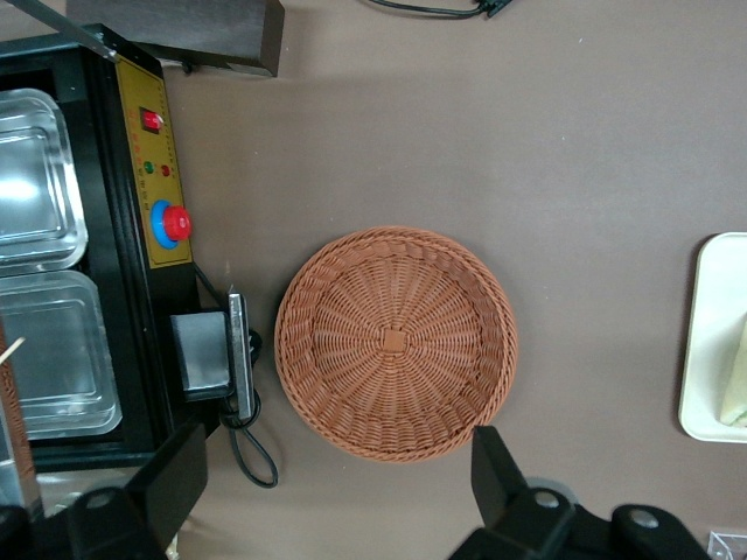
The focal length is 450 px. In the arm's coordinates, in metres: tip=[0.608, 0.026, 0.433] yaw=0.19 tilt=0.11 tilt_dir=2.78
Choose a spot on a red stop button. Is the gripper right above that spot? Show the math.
Red stop button: at (176, 223)
Going straight down, the gripper lands at: (397, 292)
Gap right in the image ≈ -0.253 m
Gap up in the image ≈ 0.089 m
Image right, in the arm's axes = (cos(yaw), sin(yaw)) = (cos(0.19), sin(0.19)) = (0.982, 0.189)
Image up, in the arm's axes = (-sin(yaw), cos(yaw)) = (-0.189, 0.982)
Move = gap right × image right + gap up × image up = -0.253 × (0.982, 0.189) + 0.089 × (-0.189, 0.982) = (-0.265, 0.040) m
Goal = tip + move = (0.608, 0.026) + (-0.265, 0.040) = (0.343, 0.066) m
Distance to move = √((-0.265)² + 0.040²) = 0.268 m
Lined up (within 0.02 m)? 0.268 ≥ 0.02, so no
